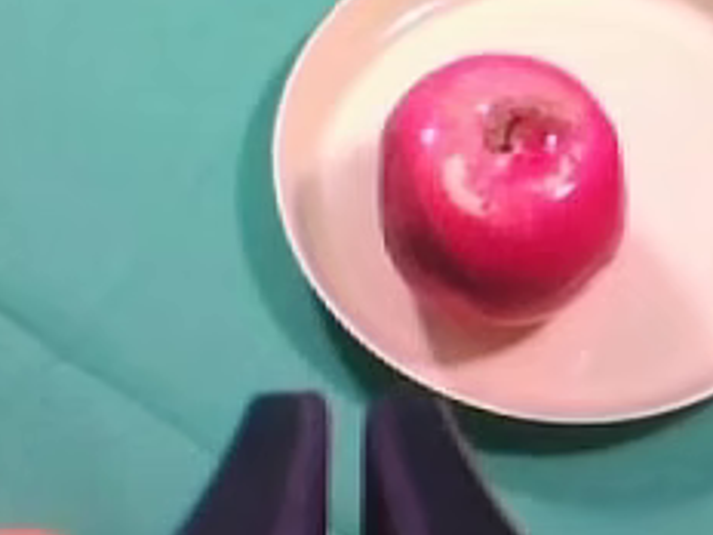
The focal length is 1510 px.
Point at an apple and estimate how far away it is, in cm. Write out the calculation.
Pixel: (502, 195)
Opposite edges: (502, 53), (502, 324)
Size in the image = 324 - 53 = 271 px
Real size ~ 8.0 cm
Depth = focal length * real size / size in the image = 1510 * 8.0 / 271 = 44.6 cm
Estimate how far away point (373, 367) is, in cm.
47.5
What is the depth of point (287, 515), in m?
0.096
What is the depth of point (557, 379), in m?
0.462
